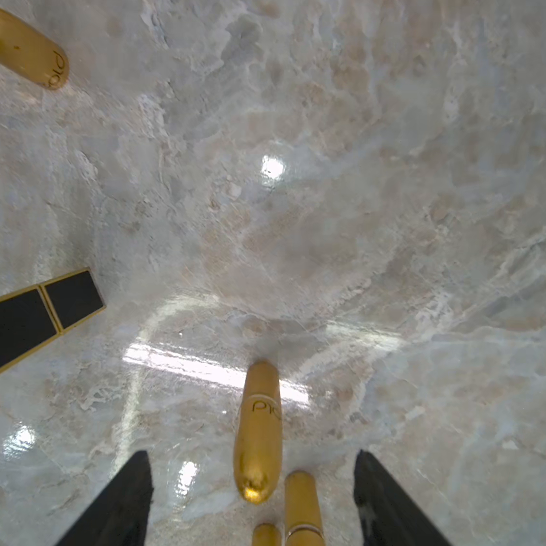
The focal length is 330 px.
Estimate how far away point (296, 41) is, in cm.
14.7
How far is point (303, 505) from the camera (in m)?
0.168
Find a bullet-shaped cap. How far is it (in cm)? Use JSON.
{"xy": [301, 503], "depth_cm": 17.0}
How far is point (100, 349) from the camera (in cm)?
18.2
